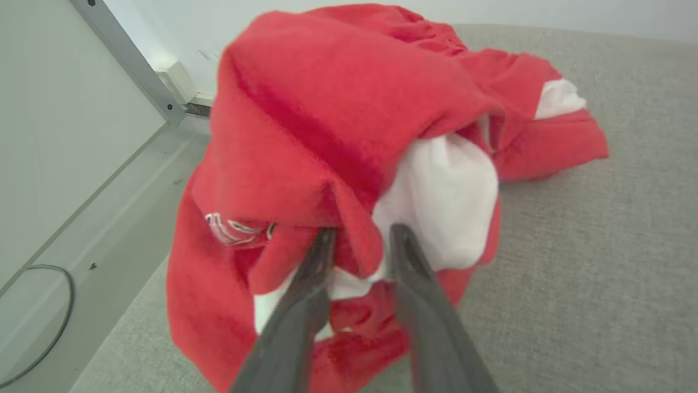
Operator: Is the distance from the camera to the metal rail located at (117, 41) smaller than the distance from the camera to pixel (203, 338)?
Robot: Nope
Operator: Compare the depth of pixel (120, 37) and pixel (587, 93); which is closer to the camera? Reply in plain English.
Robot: Pixel (587, 93) is in front.
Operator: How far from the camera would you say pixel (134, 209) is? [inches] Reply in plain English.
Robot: Somewhere near 29.0in.
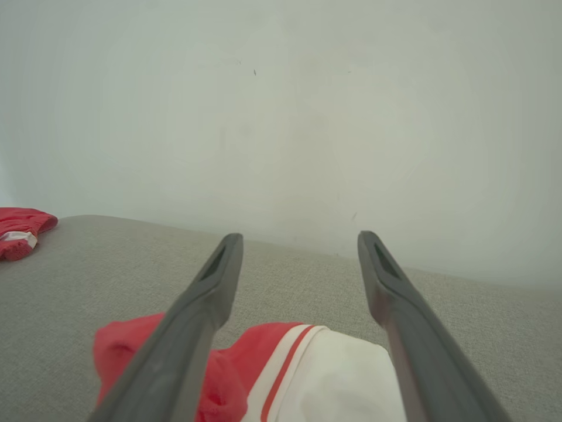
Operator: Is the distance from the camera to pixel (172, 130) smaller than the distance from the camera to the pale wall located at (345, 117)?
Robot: Nope
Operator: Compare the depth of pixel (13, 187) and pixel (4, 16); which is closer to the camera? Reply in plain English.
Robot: Pixel (4, 16) is in front.
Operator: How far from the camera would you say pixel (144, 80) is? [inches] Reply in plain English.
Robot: Somewhere near 25.0in.
